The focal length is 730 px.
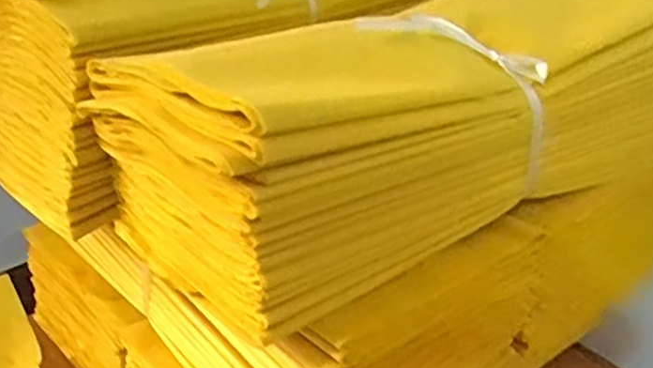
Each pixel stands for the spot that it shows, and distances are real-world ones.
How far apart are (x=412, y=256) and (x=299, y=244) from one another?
0.221 feet

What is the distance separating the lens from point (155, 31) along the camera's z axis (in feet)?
1.226

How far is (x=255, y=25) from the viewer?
40.9cm

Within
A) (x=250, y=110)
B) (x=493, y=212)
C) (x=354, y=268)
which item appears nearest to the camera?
(x=250, y=110)

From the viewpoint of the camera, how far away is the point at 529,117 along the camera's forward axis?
352 millimetres

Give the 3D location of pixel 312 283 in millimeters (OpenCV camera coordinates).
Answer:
(-6, 41, 301)

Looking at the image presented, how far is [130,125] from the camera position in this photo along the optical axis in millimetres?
323

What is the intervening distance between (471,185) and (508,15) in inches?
4.41

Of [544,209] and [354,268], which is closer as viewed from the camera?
[354,268]

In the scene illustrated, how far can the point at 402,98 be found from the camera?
303 mm

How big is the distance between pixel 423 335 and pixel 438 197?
0.201 ft

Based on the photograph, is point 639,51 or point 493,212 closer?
point 493,212

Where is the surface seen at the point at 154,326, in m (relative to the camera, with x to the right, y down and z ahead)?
(-0.102, 0.084, 0.426)

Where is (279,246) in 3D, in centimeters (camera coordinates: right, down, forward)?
(-1.8, 2.4, 28.1)

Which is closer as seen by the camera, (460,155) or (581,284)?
(460,155)

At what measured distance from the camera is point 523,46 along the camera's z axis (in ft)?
1.233

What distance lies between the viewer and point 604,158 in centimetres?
41.3

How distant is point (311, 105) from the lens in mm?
275

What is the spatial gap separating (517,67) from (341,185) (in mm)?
124

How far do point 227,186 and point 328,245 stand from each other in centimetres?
5.4

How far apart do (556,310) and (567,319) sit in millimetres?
23

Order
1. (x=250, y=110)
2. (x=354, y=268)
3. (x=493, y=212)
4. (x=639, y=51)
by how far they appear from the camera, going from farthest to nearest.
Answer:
1. (x=639, y=51)
2. (x=493, y=212)
3. (x=354, y=268)
4. (x=250, y=110)

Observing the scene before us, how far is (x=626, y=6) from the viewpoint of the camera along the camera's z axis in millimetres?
414
